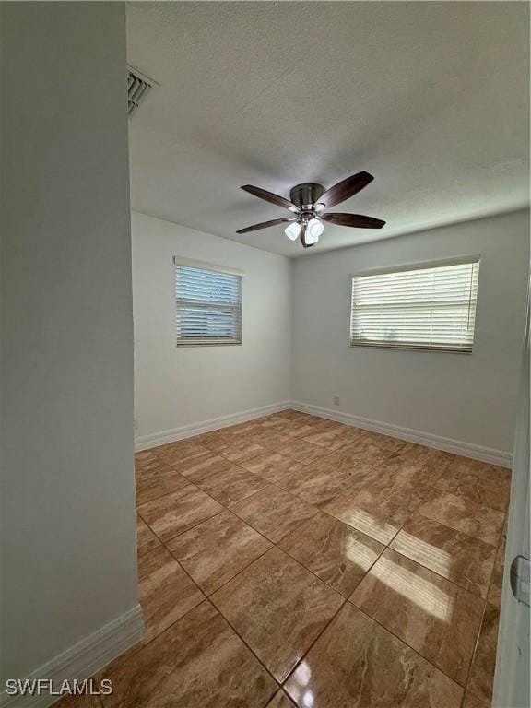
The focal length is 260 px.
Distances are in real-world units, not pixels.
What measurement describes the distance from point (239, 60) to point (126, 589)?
225 centimetres

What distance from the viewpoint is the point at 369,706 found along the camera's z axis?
3.03 ft

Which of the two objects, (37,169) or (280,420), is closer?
(37,169)

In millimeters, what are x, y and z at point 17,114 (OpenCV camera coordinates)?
(-708, -682, 755)

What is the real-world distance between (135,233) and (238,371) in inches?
79.6

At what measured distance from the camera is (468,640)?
1131 mm

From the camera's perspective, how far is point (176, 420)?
3.13m

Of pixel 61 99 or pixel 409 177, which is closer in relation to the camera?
pixel 61 99

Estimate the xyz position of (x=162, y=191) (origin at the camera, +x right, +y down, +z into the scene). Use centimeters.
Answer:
(-87, -137, 224)

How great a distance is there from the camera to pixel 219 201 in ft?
7.80

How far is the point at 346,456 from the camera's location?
2777 millimetres

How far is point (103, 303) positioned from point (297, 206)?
1.72 metres

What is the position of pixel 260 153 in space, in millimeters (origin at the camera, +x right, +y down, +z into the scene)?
(-33, -1295, 1712)

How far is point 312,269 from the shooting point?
13.3ft

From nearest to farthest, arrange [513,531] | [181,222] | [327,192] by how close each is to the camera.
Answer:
1. [513,531]
2. [327,192]
3. [181,222]

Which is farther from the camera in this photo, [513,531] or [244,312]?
[244,312]

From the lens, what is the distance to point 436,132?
59.4 inches

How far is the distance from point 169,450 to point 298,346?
2.44 metres

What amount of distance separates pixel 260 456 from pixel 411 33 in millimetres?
2952

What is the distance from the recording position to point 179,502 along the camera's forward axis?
2.01m

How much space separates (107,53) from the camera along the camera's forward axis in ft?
2.92

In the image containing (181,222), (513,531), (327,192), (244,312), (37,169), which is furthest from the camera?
(244,312)

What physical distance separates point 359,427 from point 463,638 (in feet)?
8.28
